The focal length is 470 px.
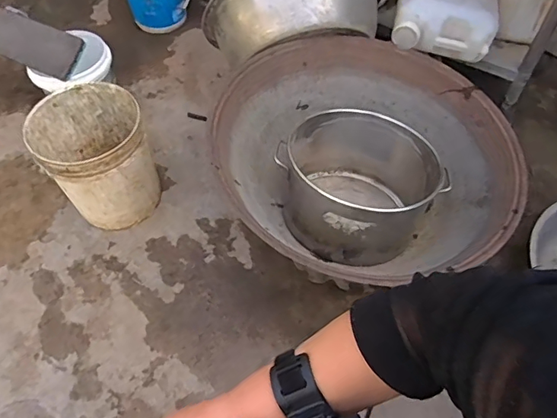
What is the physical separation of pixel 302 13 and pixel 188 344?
1025mm

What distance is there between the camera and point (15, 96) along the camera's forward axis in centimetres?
188.2

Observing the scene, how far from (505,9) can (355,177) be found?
89.5 cm

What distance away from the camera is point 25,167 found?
5.429 feet

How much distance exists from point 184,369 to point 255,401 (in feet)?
3.255

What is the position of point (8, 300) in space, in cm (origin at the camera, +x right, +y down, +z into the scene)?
(-78.9, 26.7, 144.5)

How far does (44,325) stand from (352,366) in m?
1.274

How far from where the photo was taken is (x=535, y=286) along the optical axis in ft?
0.940

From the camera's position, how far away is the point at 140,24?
209.7cm

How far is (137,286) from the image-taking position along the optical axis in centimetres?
144.8

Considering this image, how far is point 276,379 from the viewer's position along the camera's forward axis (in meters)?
0.394

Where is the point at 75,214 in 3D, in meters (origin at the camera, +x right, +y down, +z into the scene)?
(-0.650, 0.017, 1.559)

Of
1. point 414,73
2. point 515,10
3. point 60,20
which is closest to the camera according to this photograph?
point 414,73

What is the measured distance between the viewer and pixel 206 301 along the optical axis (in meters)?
1.418

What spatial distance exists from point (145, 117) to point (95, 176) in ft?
1.619

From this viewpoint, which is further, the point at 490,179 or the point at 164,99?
the point at 164,99

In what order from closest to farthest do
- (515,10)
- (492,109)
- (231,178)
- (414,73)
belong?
(231,178) < (492,109) < (414,73) < (515,10)

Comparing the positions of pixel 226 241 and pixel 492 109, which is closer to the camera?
pixel 492 109

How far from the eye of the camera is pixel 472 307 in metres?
0.317

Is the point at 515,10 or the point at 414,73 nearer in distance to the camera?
the point at 414,73

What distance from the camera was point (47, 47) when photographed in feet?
5.036

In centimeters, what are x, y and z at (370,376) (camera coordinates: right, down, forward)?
(7.2, 13.0, 37.3)

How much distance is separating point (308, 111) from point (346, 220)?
21.84 inches
